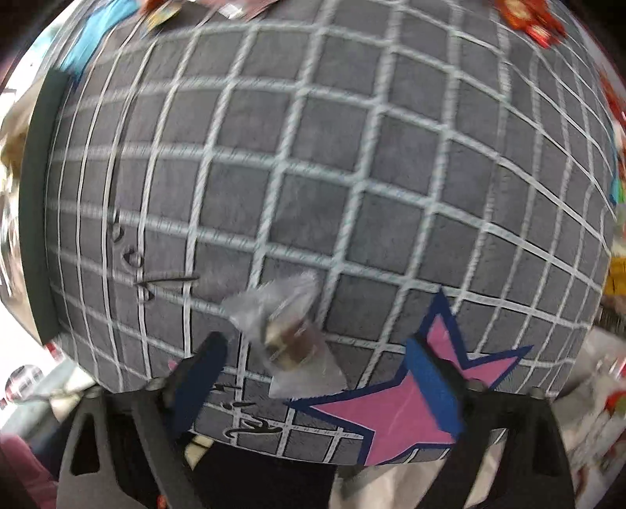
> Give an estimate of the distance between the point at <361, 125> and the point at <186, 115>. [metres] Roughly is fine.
0.15 metres
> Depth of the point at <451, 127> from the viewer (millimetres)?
156 millimetres
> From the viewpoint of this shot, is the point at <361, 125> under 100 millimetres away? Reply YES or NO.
NO
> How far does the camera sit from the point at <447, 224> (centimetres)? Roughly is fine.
18 centimetres
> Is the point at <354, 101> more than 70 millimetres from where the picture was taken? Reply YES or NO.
YES
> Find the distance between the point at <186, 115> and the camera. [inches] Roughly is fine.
6 inches
